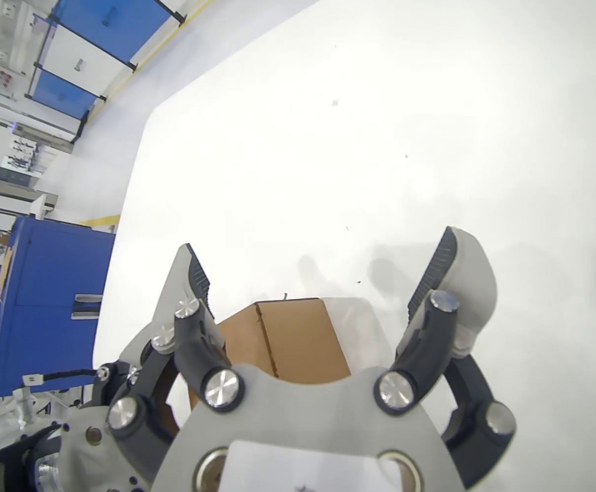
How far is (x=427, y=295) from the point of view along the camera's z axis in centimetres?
8.1

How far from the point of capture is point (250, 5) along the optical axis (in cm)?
190.8

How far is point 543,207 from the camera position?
5.32 inches

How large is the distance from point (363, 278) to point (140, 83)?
448.4 centimetres

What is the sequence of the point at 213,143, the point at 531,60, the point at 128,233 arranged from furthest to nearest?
1. the point at 128,233
2. the point at 213,143
3. the point at 531,60

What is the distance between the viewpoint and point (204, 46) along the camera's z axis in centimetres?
223.7

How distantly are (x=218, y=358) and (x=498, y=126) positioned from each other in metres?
0.220

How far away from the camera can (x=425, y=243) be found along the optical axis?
0.558 feet

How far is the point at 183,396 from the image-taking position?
284 millimetres

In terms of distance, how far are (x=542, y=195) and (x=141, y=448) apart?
22.2cm

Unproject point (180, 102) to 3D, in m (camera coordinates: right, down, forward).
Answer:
(-0.241, -0.297, 0.467)

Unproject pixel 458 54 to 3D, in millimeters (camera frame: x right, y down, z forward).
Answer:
(135, -159, 176)

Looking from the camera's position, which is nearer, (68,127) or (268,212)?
(268,212)

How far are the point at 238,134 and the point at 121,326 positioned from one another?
14.70 inches

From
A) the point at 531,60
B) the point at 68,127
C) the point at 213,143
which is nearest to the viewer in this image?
the point at 531,60

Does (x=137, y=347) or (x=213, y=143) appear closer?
(x=137, y=347)

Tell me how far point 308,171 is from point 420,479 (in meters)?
0.234

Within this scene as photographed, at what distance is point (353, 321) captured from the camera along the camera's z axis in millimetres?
189

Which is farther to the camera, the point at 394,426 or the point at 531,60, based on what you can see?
the point at 531,60

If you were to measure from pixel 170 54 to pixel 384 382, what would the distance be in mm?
4042

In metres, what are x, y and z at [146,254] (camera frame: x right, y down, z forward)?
(-0.257, 0.015, 0.409)

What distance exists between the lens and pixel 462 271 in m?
0.080

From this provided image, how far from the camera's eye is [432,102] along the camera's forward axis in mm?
183
